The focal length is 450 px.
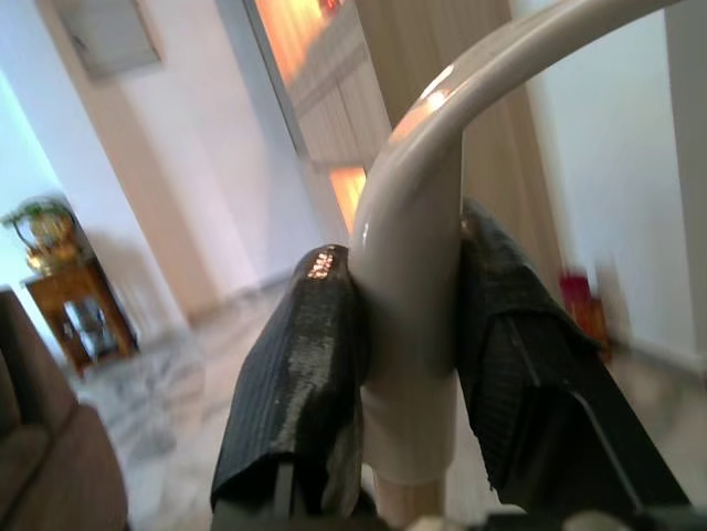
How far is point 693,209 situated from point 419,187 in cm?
115.8

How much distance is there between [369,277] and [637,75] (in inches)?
45.57

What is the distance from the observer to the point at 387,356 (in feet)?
0.271

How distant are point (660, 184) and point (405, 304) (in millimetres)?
1164

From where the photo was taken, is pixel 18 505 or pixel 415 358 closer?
pixel 415 358

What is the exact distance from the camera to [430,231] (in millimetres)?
71

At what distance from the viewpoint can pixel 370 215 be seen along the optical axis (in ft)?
0.231

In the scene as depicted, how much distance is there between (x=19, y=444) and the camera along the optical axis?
90.6cm

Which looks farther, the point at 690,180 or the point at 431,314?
the point at 690,180

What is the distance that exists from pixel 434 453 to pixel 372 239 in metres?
0.054

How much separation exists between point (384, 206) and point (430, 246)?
10mm

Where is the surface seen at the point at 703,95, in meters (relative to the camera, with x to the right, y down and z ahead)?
(0.705, -0.327, 0.891)

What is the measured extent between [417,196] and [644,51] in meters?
1.148

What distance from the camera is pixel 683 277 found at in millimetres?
1025

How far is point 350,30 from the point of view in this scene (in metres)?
1.255

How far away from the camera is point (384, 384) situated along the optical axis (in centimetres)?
8.6

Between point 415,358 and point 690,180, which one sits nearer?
point 415,358

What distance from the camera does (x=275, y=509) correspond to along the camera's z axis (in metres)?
0.089

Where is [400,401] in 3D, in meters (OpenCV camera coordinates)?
(0.010, 0.028, 0.088)

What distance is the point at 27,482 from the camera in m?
0.860

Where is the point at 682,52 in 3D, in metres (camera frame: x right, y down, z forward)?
(0.658, -0.411, 0.885)
